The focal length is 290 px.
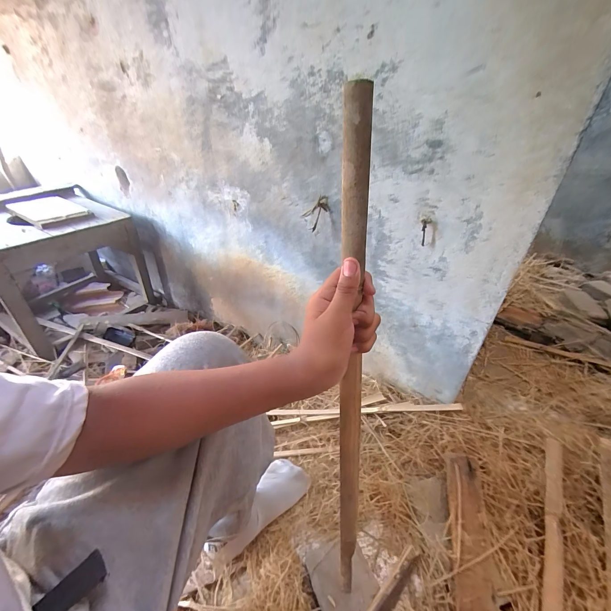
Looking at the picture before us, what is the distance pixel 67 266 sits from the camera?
131.2 cm

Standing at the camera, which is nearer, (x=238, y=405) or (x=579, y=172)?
(x=238, y=405)

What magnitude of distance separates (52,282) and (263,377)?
1437 millimetres

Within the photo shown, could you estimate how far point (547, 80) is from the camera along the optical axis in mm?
410

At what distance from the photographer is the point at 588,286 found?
4.321 feet

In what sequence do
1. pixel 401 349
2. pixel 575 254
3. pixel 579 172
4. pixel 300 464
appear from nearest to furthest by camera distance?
pixel 300 464 < pixel 401 349 < pixel 579 172 < pixel 575 254

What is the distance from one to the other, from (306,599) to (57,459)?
0.521 metres

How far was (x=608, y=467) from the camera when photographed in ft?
2.095

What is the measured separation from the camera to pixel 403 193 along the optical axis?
1.896 feet

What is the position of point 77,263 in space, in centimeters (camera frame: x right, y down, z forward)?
(-103.5, -19.1, 130.5)

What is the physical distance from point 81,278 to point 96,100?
0.778m

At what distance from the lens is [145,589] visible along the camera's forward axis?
27.8cm

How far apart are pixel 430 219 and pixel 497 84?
22.0cm

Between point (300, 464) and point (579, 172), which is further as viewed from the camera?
point (579, 172)

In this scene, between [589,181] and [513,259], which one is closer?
[513,259]

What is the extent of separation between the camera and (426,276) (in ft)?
2.120

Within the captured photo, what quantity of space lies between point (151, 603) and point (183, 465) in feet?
0.384

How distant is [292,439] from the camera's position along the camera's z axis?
0.759 m

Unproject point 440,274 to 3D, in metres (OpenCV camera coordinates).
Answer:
(0.296, -0.067, 0.629)

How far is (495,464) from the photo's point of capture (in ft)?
2.185

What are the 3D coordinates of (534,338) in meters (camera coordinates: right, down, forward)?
(0.857, 0.122, 1.073)

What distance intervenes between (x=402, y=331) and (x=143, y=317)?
3.189 ft

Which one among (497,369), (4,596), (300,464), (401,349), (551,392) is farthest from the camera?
(497,369)
